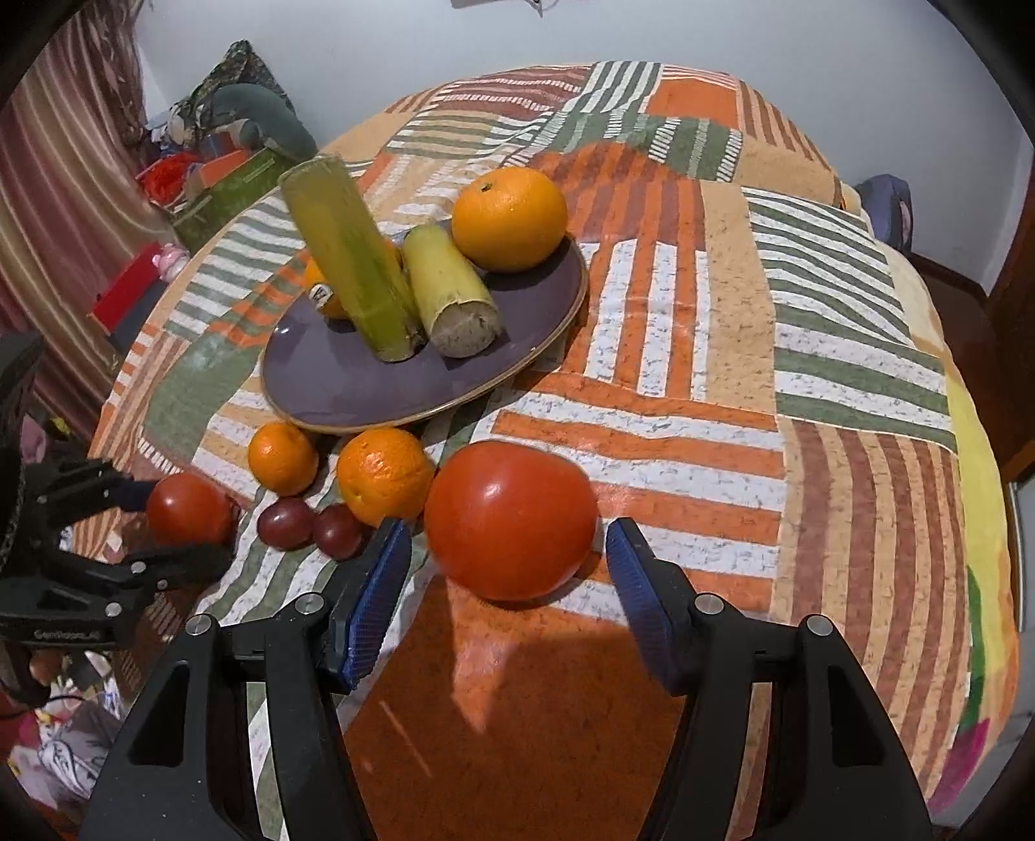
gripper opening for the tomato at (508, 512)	5 centimetres.
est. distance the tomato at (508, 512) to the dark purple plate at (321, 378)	15 centimetres.
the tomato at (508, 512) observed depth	10 centimetres.
